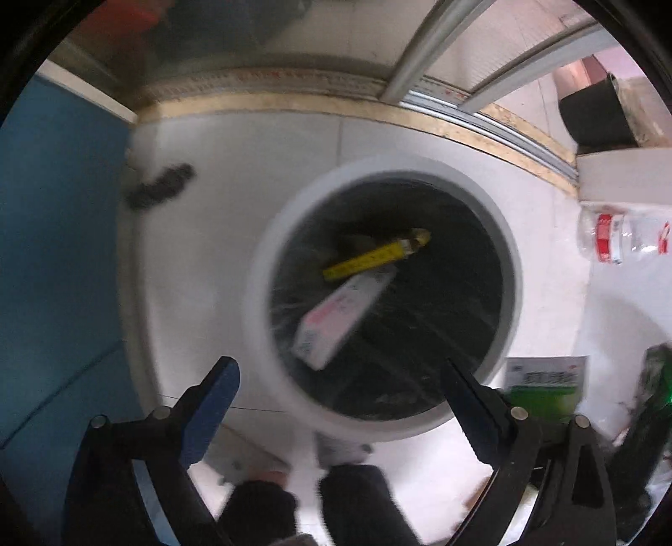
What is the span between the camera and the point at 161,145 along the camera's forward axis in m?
0.373

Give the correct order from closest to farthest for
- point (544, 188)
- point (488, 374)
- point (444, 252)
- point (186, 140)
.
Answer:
1. point (488, 374)
2. point (444, 252)
3. point (186, 140)
4. point (544, 188)

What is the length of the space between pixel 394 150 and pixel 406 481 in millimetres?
967

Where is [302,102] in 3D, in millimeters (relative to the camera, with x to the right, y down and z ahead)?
(-70, -358, 410)

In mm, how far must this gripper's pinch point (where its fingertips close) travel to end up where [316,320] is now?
140

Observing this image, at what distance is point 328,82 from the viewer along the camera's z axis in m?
0.362

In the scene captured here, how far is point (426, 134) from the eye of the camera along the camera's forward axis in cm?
46.5

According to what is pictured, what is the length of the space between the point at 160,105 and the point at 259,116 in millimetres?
241

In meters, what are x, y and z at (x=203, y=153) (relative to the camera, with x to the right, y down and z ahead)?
(-0.263, -0.256, 0.407)

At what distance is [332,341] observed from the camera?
26.1cm

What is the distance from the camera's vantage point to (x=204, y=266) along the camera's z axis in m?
0.448

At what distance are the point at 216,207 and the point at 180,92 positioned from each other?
0.271m

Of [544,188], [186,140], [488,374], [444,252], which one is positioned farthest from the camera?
[544,188]

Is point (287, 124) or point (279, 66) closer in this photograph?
point (279, 66)

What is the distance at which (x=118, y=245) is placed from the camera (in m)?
0.291

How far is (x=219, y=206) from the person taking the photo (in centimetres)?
43.3

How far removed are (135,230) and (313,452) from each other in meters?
0.642

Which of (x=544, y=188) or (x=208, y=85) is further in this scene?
(x=544, y=188)

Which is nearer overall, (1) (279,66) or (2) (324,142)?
(1) (279,66)

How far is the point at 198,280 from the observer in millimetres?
451

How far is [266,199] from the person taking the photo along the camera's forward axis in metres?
0.445

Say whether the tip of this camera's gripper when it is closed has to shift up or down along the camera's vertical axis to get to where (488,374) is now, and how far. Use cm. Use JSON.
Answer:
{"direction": "down", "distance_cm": 5.0}

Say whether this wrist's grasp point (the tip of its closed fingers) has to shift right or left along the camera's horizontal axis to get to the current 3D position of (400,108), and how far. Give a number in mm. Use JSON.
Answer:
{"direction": "right", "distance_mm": 130}

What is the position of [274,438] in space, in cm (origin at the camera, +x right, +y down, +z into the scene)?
(-15.7, 37.8, 53.6)

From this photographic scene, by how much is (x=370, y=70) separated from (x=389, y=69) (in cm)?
3.3

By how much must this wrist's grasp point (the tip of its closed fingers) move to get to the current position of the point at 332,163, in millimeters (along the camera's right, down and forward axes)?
(-11, -266, 322)

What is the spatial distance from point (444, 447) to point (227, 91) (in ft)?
3.568
